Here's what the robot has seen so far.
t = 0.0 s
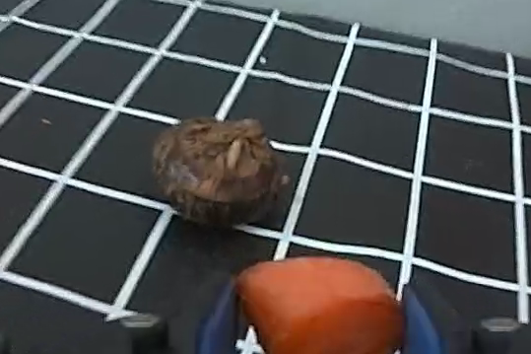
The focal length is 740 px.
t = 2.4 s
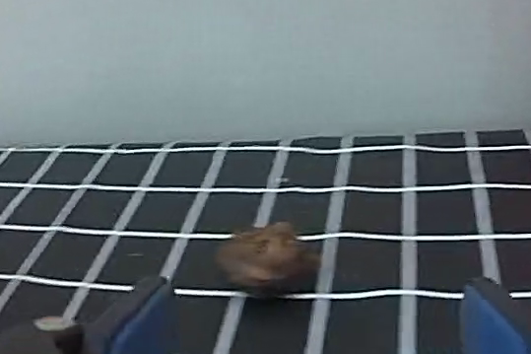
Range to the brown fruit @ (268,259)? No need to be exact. about 32 cm
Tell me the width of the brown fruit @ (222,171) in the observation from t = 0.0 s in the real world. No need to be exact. about 4 cm
